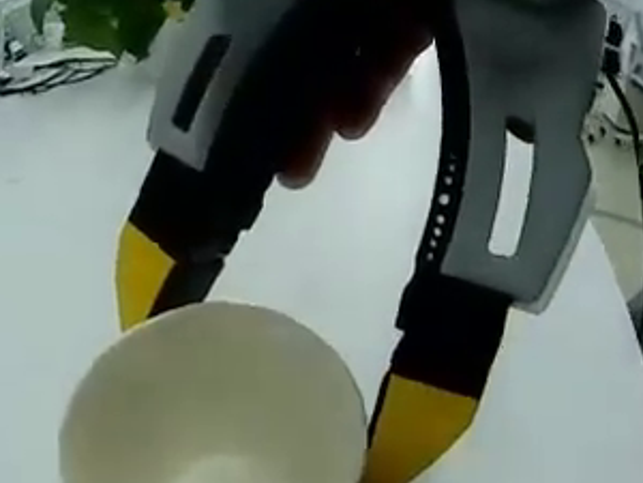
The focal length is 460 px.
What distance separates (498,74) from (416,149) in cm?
41.5

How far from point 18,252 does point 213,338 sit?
300 millimetres

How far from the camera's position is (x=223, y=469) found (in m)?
0.11

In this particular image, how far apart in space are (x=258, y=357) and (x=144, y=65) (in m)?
0.69

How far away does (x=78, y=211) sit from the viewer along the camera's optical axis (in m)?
0.37

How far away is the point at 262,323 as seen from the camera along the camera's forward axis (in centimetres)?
11.7

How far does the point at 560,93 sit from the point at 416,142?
434 millimetres

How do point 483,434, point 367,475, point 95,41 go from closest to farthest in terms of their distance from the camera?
1. point 367,475
2. point 483,434
3. point 95,41

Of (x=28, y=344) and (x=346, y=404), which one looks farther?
(x=28, y=344)

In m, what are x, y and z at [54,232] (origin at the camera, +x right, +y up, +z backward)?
(-0.225, 0.013, -0.340)

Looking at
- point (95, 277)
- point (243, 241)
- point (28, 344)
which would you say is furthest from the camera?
point (243, 241)

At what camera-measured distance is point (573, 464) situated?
20.7 cm

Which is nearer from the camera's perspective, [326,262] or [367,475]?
[367,475]

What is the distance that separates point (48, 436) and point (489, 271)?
230 mm

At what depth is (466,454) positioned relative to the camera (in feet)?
0.69

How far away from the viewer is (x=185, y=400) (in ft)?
0.37

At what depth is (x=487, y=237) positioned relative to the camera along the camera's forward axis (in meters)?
0.09

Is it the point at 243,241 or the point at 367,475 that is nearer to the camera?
the point at 367,475

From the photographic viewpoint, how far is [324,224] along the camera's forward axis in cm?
35.9

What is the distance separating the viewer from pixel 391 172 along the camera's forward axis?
0.43 m

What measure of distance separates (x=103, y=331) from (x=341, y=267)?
16.7 centimetres

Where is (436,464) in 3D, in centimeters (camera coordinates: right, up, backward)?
(6.4, -10.8, -20.6)

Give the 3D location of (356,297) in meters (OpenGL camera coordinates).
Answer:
(0.024, -0.036, -0.297)
